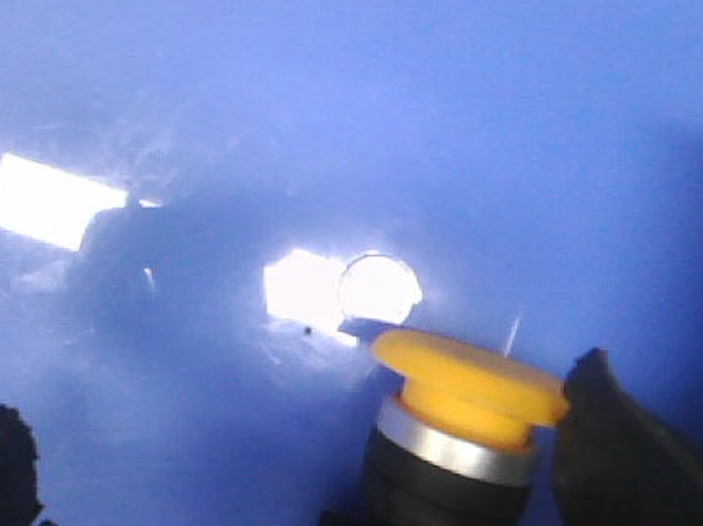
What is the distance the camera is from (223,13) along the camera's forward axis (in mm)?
156

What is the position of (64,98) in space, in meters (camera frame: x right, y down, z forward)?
(-0.055, -0.032, 0.151)

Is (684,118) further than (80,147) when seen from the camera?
Yes

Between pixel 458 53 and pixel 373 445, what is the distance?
0.261 ft

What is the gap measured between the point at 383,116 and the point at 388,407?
2.28 inches

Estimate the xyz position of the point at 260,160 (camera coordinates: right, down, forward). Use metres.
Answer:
(-0.018, -0.020, 0.157)

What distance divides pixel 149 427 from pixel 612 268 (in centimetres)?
9.9

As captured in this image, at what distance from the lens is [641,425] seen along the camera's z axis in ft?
0.307

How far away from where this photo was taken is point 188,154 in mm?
155

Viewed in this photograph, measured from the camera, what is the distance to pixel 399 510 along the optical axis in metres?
0.136

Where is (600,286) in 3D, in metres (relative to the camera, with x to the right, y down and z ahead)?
(0.051, 0.005, 0.169)

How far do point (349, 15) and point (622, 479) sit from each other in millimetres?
103

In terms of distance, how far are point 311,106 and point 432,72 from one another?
2.5 cm

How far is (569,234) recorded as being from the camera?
168 millimetres

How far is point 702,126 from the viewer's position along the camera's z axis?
0.172 meters

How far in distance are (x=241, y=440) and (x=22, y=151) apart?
0.230ft

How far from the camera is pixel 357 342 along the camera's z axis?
16.0 centimetres

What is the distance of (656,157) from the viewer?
0.171 m

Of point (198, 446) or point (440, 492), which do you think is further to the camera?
point (198, 446)

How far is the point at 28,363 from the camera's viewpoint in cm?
15.0
